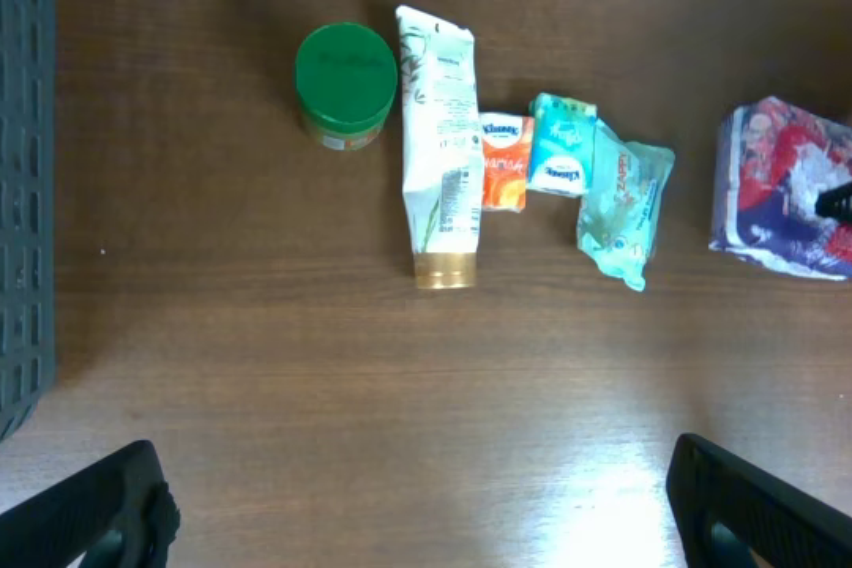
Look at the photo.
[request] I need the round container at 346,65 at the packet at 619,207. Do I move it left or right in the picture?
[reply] right
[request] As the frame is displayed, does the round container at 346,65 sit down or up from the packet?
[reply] up
